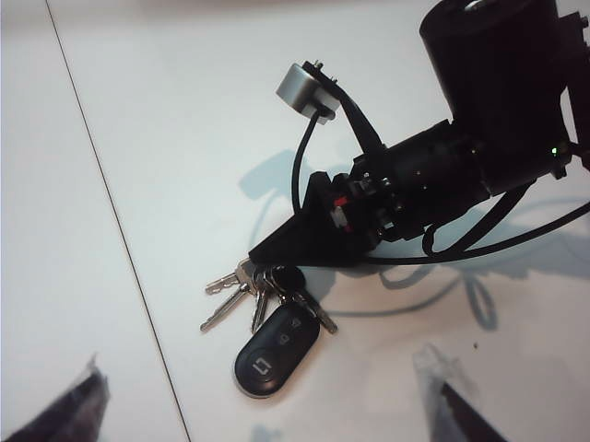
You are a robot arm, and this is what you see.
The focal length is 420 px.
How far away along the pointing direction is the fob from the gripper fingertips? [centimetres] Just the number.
13.3

